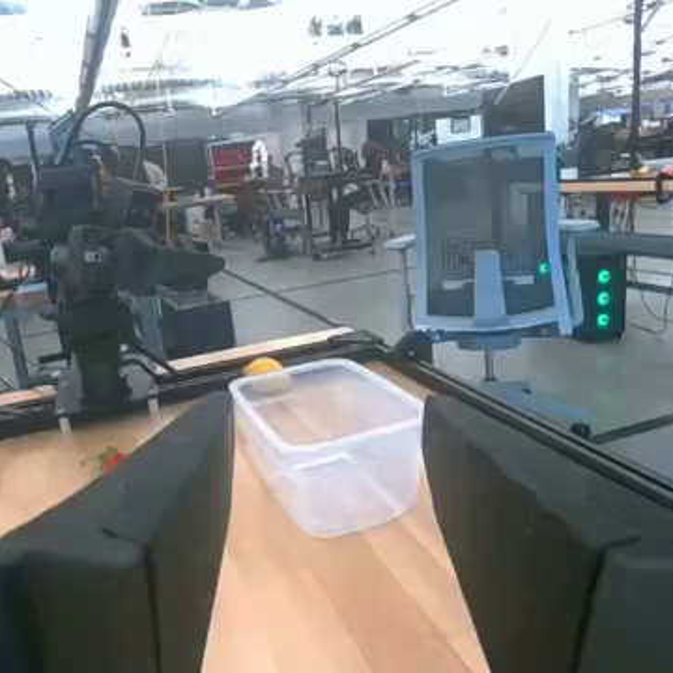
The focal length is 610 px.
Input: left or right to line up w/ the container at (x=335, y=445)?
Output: Right.
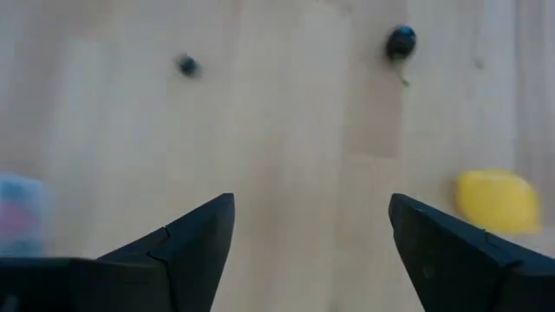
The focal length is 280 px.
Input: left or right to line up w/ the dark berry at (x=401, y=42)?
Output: Right.
